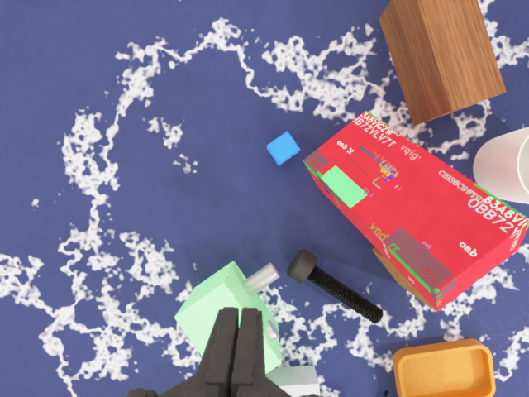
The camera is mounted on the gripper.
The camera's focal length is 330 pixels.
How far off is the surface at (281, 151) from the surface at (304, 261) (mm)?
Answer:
101
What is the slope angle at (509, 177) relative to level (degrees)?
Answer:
89
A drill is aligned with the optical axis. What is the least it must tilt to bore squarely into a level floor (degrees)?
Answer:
2
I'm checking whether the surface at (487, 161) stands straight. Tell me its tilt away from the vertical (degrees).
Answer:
4
